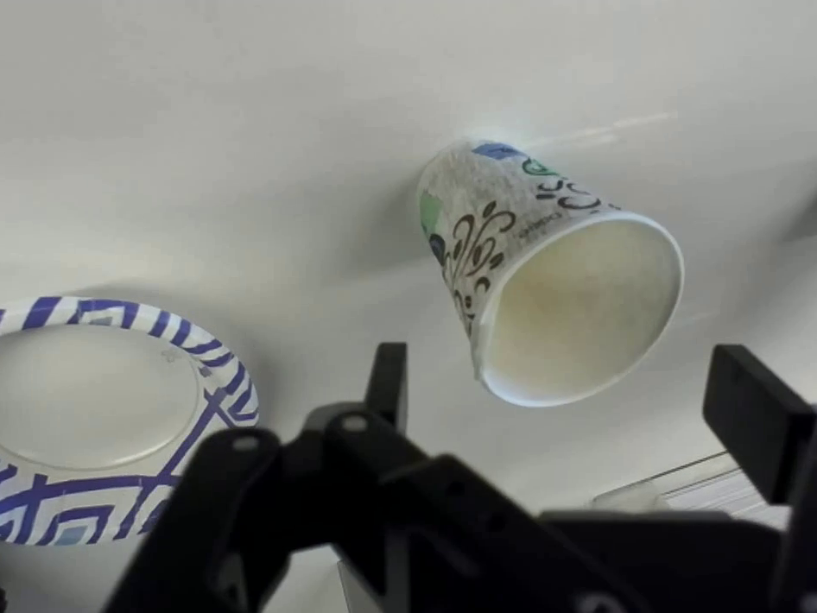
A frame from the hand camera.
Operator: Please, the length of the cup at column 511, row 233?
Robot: 0.116 m.
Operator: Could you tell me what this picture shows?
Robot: A black robotic gripper is near a patterned paper cup on a white surface, with a blue-and-white patterned plate off to the left.
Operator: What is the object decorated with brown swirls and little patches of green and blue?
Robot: It is a paper cup.
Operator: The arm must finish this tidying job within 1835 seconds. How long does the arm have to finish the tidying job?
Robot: 1835 seconds
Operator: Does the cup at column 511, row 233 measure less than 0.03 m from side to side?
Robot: No.
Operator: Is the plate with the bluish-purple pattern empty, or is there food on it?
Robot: The part of the plate in view is empty.
